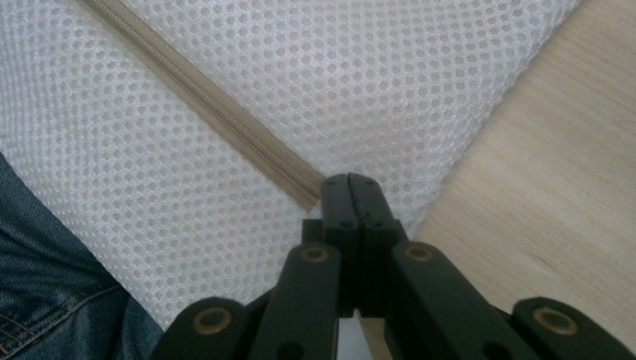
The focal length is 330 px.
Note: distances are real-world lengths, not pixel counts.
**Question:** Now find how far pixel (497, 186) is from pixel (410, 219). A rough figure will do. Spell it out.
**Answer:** Thirty-four millimetres.

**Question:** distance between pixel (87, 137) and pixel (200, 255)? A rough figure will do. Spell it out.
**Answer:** Fifty-three millimetres.

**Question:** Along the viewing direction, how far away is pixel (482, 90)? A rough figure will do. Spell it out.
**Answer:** One hundred six millimetres.

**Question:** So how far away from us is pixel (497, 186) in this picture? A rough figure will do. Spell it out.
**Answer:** One hundred seven millimetres.

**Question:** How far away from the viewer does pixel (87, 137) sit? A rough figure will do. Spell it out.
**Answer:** One hundred three millimetres.

